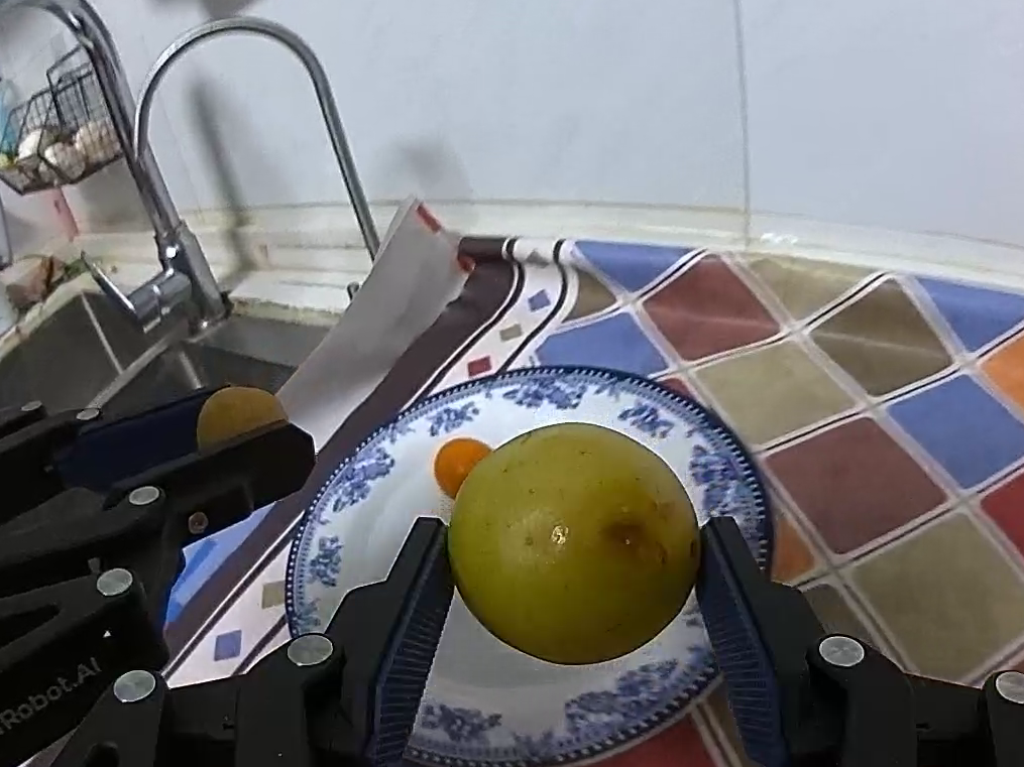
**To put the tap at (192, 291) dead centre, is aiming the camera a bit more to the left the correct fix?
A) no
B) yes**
B

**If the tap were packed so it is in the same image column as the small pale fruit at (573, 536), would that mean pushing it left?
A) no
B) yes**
A

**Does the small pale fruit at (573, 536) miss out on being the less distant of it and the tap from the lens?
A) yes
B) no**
B

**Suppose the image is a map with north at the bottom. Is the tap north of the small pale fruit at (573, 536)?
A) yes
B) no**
B

